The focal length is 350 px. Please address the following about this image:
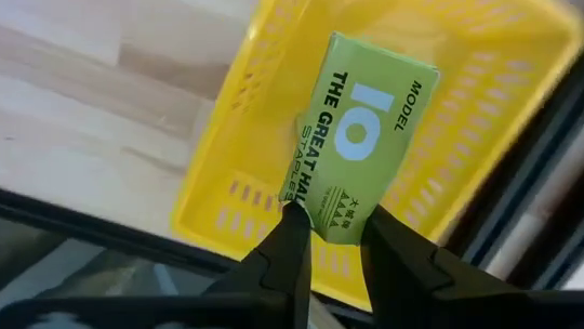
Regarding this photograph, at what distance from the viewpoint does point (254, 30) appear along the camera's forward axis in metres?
0.14

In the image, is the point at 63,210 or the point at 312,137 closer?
the point at 312,137

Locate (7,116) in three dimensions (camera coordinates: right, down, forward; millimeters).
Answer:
(-171, -29, 217)

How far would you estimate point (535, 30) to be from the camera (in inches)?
5.55

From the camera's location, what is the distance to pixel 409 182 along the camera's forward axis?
188 mm

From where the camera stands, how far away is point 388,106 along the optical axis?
8.4 cm

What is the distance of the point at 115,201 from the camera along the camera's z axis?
9.35 inches

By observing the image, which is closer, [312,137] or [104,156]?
[312,137]

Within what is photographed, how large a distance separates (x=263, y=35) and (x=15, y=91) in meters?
0.17

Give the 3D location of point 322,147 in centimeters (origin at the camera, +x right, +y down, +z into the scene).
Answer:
(0.8, -0.4, 9.3)

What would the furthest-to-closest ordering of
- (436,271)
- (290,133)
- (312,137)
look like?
(290,133) > (312,137) > (436,271)

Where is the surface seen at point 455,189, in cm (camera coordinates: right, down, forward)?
(7.5, 1.2, 15.6)

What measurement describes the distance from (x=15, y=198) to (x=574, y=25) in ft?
1.02

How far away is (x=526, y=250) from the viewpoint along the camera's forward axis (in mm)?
227

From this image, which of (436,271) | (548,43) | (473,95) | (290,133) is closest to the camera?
(436,271)

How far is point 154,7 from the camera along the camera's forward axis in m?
0.19

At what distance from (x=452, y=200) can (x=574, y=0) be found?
0.14 m

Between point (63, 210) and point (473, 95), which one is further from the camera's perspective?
point (63, 210)

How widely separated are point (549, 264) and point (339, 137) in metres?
0.21

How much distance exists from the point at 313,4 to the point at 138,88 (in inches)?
4.34

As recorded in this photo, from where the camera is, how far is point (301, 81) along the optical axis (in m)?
0.20

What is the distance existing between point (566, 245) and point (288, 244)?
0.22 meters

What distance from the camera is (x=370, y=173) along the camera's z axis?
0.09 meters
